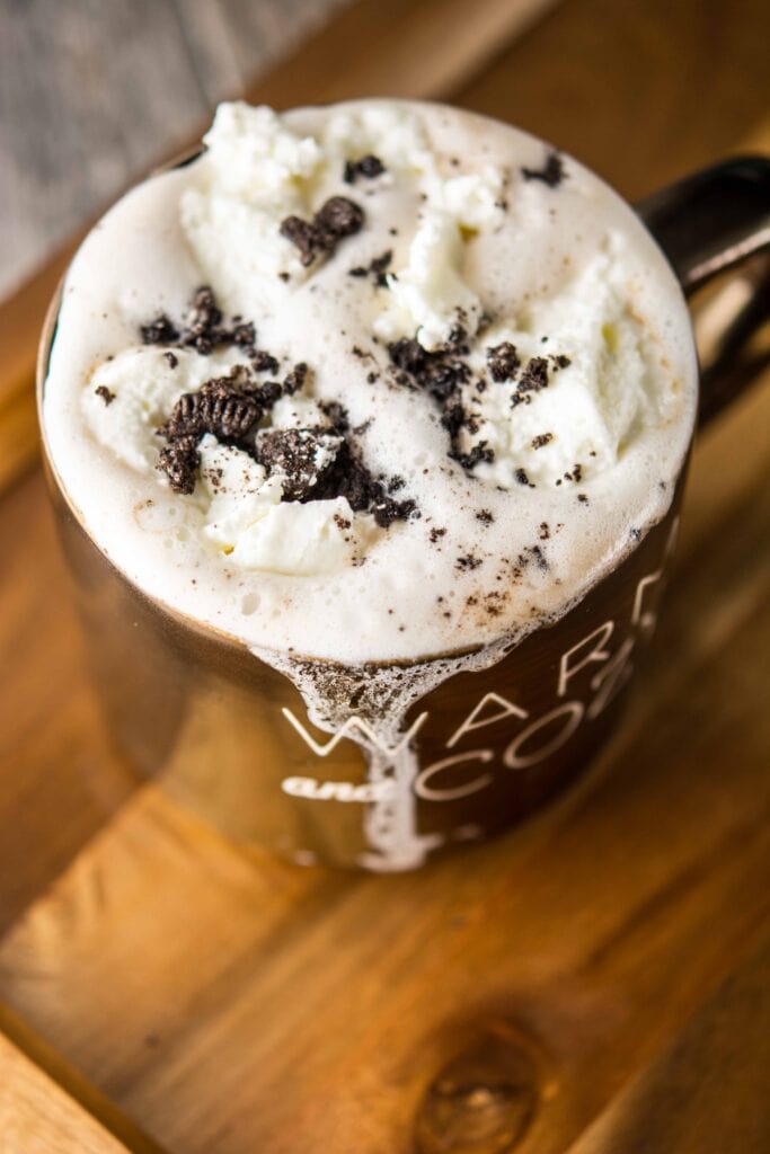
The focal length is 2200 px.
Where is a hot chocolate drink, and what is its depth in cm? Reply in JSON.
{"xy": [373, 413], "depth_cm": 29.4}
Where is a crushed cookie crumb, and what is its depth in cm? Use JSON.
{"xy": [324, 228], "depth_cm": 30.5}
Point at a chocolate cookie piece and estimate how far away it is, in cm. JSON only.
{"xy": [297, 459], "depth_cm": 28.6}
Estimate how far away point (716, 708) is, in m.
0.365
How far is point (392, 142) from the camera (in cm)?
31.5
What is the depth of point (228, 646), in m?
0.279
